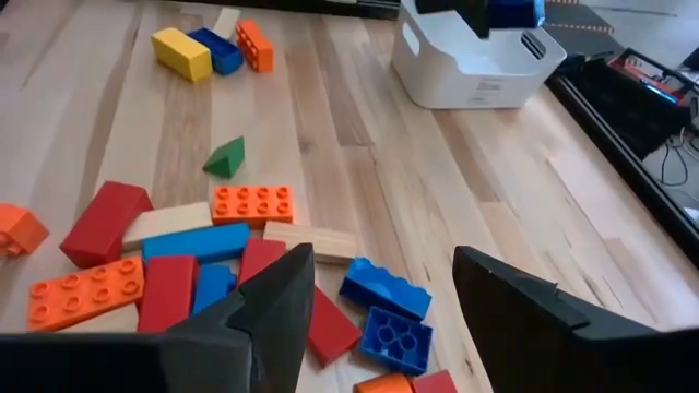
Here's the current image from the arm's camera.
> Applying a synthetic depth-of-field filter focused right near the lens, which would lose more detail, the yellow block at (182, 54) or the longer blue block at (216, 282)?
the yellow block
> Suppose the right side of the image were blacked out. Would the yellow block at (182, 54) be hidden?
no
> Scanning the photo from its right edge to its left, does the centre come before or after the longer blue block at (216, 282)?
before
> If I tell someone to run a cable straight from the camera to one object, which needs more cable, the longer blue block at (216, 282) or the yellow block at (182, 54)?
the yellow block
